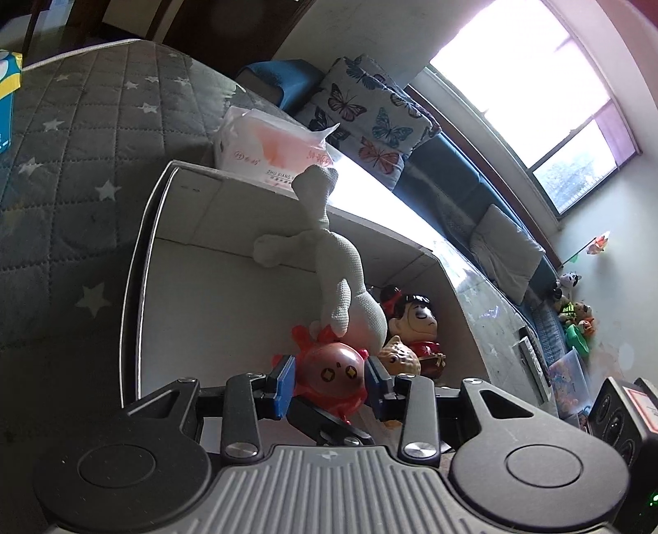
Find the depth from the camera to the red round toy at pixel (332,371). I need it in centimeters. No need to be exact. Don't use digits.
Fourteen centimetres
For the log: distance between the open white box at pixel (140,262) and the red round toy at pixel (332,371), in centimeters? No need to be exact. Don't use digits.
Ten centimetres
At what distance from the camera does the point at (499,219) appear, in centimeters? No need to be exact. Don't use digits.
One hundred seventy-seven centimetres
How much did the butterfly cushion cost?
Can't tell from the photo.
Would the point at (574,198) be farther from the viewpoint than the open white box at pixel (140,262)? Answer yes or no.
Yes
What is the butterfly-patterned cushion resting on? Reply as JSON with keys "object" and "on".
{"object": "butterfly-patterned cushion", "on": "blue sofa"}
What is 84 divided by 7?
It's 12.
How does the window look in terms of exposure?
The window is overexposed, with its brightest part washed out to white.
